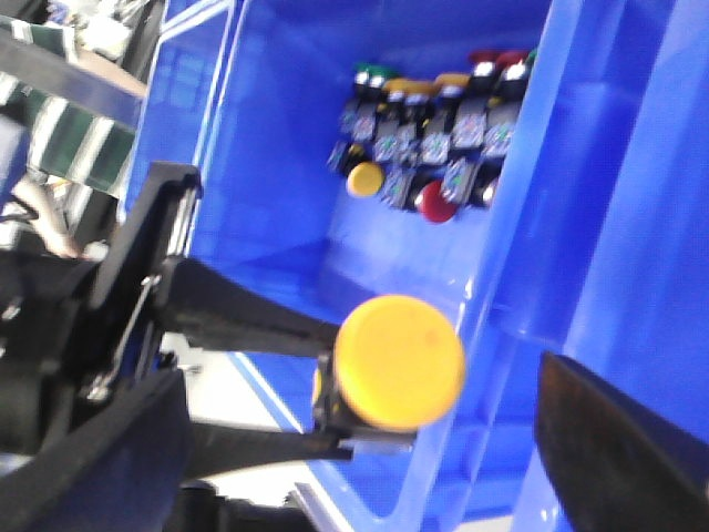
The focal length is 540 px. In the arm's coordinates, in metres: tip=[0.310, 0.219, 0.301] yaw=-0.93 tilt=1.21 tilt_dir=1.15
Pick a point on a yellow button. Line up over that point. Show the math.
Yellow button: at (400, 359)
Spot straight below the gripper: (604, 460)
Gap right in the image ≈ -0.013 m
Gap up in the image ≈ 0.021 m
Image right, in the arm's axes = (cos(yaw), sin(yaw)) = (cos(-0.93), sin(-0.93)) = (0.598, -0.802)
Image up, in the arm's axes = (-sin(yaw), cos(yaw)) = (0.802, 0.598)
Move = gap right × image right + gap up × image up = -0.013 × (0.598, -0.802) + 0.021 × (0.802, 0.598) = (0.009, 0.023) m
Goal = tip + move = (0.310, 0.219) + (0.009, 0.023) = (0.319, 0.242) m
Length of the move = √(0.009² + 0.023²) = 0.025 m
Lined up before moving (within 0.02 m)? 0.025 ≥ 0.02, so no
